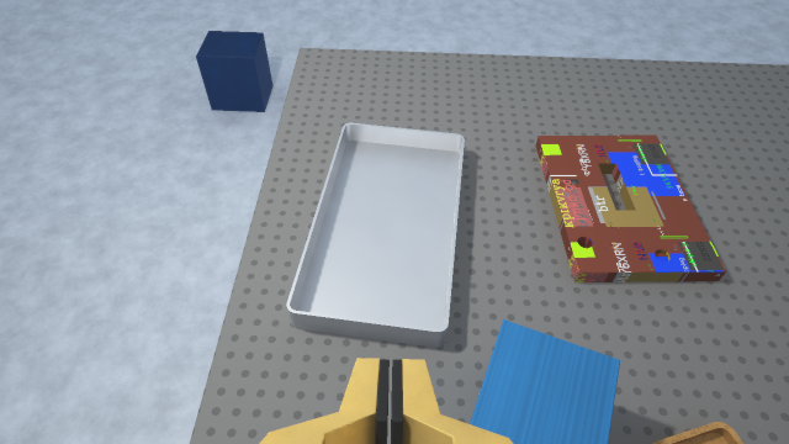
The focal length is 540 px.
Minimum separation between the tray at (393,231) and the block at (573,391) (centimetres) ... 3.4
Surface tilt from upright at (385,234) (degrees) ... 90
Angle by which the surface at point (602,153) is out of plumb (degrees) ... 90
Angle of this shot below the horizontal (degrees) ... 49
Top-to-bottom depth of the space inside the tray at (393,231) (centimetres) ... 2.0
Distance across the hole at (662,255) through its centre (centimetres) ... 1.2
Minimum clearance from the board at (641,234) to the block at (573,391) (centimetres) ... 9.3
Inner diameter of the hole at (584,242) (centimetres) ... 1.2
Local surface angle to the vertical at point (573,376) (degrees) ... 90
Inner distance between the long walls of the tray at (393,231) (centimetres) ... 10.9
